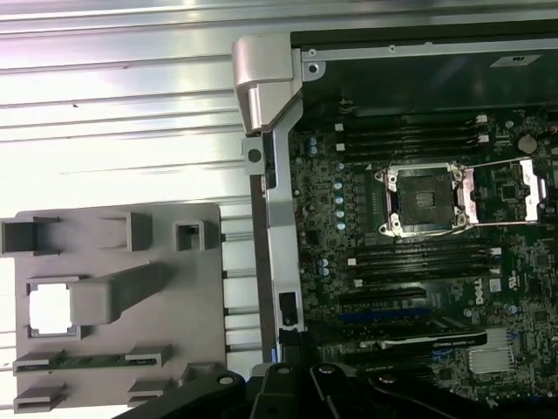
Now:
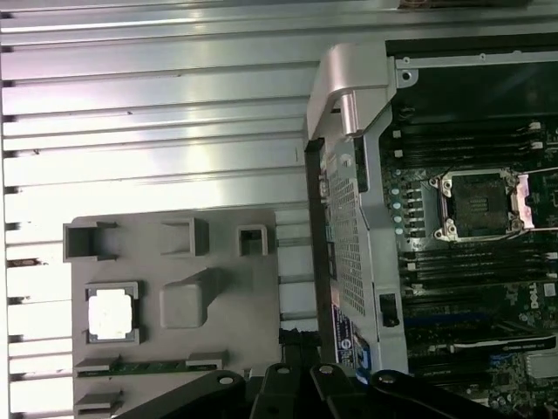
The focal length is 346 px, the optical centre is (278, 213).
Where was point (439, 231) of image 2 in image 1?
[384, 226]
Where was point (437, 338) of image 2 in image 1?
[367, 334]
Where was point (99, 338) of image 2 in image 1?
[41, 332]
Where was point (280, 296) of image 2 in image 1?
[224, 291]
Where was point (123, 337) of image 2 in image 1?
[65, 331]
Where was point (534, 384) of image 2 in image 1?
[477, 379]
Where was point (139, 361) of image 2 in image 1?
[82, 356]
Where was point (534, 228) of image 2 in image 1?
[480, 223]
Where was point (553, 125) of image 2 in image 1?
[503, 118]
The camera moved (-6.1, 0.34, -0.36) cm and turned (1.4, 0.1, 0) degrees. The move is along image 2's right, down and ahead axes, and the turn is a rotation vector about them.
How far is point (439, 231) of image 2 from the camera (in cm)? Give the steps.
Same point in image 1: (384, 226)
Lens distortion: small
With the camera's turn undone = (384, 226) rotated by (-1.4, -0.1, 0) degrees = (383, 234)
Disparity in x = 383 - 439 = -56 px
Pixels from centre = 383 - 278 = 105 px
Depth = (focal length * move right - pixels from centre * move ahead) / disparity = (346 * (-6.1) - 105 * (-0.36)) / (-56) = (-2110.6 - (-37.8)) / (-56) = -2072.8 / (-56) = 37.0 cm
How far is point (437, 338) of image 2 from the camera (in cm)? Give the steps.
Same point in image 1: (367, 334)
Lens distortion: small
With the camera's turn undone = (367, 334) rotated by (-1.4, -0.1, 0) degrees = (367, 344)
Disparity in x = 367 - 437 = -70 px
Pixels from centre = 367 - 278 = 89 px
Depth = (focal length * move right - pixels from centre * move ahead) / disparity = (346 * (-6.1) - 89 * (-0.36)) / (-70) = (-2110.6 - (-32.04)) / (-70) = -2078.56 / (-70) = 29.7 cm
